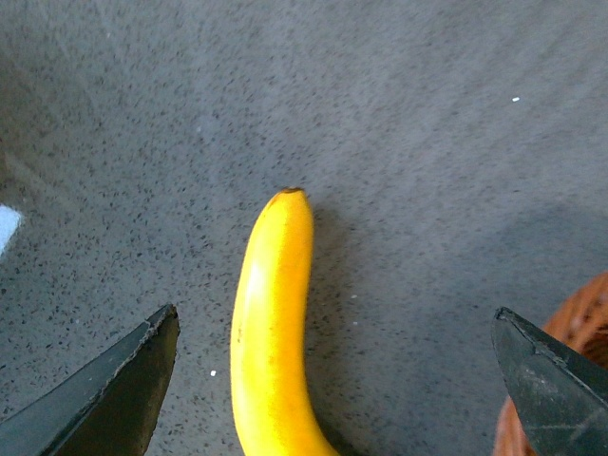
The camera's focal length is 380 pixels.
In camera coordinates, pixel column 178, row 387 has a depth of 0.206 m.
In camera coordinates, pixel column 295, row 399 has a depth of 0.184 m.
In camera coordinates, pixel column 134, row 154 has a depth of 0.241 m.
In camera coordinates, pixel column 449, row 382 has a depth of 0.225 m.
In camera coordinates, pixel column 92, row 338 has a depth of 0.206 m.
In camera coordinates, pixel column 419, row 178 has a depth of 0.267 m.
